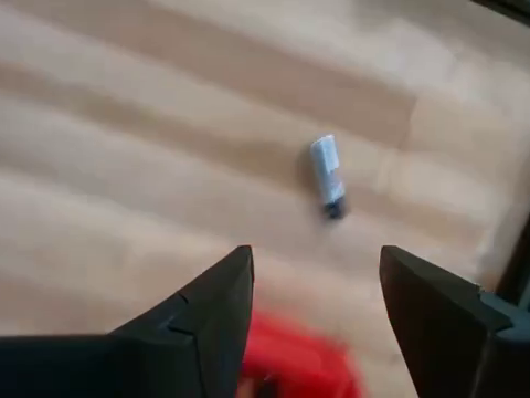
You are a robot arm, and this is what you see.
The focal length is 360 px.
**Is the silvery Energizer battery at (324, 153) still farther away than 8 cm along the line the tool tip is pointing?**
yes

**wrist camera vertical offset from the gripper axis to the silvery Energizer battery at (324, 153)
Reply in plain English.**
Relative to where the jaws point in the wrist view, the silvery Energizer battery at (324, 153) is 0.7 cm up.

